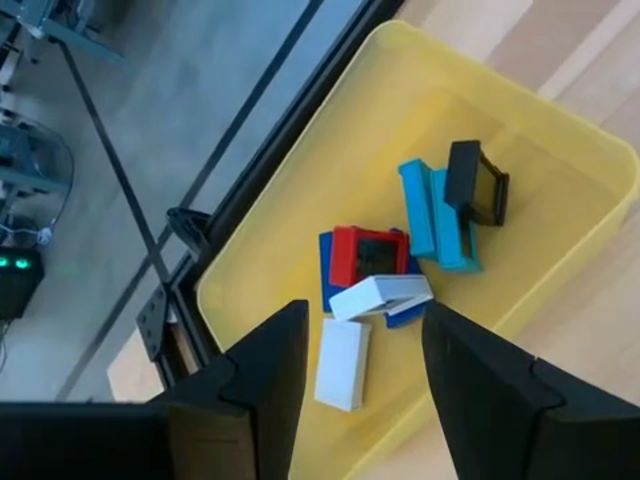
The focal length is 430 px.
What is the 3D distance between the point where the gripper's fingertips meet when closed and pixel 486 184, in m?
0.17

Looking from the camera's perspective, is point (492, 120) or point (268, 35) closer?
point (492, 120)

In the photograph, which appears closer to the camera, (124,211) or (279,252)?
(279,252)

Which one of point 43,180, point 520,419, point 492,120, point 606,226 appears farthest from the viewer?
point 43,180

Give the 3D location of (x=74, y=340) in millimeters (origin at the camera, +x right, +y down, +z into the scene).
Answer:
(-1440, 590, 2514)

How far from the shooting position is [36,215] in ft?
10.16

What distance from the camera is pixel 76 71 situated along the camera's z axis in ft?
10.63

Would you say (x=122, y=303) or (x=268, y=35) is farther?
(x=122, y=303)

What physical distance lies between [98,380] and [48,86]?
103.14 inches

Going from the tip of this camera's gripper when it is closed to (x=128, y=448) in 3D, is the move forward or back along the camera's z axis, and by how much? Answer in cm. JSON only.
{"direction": "back", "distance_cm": 7.3}

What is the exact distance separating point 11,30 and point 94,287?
301.2 centimetres

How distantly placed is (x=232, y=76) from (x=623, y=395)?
2.01m

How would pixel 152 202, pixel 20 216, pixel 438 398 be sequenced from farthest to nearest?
1. pixel 20 216
2. pixel 152 202
3. pixel 438 398

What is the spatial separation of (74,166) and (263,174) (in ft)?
9.98

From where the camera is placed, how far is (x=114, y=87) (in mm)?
2751

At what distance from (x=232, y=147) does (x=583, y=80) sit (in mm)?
1725

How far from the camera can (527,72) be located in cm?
28.2

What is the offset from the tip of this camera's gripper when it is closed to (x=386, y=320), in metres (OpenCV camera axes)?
(0.034, 0.035, 0.187)

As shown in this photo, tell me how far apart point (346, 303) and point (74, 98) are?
3588mm

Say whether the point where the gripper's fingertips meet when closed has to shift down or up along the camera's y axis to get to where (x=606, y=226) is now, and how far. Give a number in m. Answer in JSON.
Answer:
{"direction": "up", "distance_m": 0.026}

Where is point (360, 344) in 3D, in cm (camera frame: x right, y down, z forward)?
(2.9, 7.5, 30.7)

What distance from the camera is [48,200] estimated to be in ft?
9.90

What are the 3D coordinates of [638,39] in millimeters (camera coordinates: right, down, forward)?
(183, -115, 245)

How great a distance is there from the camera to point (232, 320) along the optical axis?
14.32 inches

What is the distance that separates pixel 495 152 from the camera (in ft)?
0.94

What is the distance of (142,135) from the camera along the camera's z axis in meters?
2.40

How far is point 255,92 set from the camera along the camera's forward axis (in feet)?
6.04
